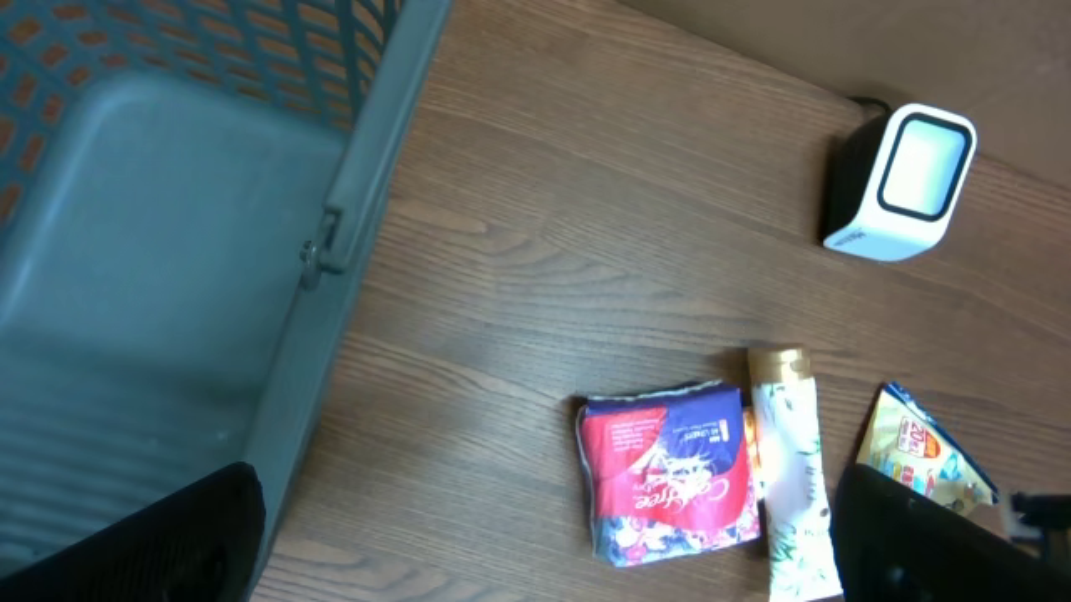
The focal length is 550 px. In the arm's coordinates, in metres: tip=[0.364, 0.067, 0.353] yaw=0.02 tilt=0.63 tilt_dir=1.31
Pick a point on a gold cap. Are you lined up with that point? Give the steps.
Gold cap: pixel (778, 365)
Going straight down, the gripper lands at: (446, 407)
Offset right in the image ~ 0.263 m
Offset up in the image ~ 0.037 m
Image right, in the arm's axes = (cos(yaw), sin(yaw)) = (cos(0.02), sin(0.02)) = (1.000, 0.020)
Image up, in the arm's axes = (-sin(yaw), cos(yaw)) = (-0.020, 1.000)
Move = offset right * image right + offset up * image up = 0.263 * (1.000, 0.020) + 0.037 * (-0.020, 1.000) = (0.262, 0.042) m
Target = tip + move = (0.364, 0.067) + (0.262, 0.042) = (0.626, 0.109) m
Length of the move = sqrt(0.262**2 + 0.042**2) = 0.265 m
Lined up (within 0.02 m)? 0.265 >= 0.02, so no
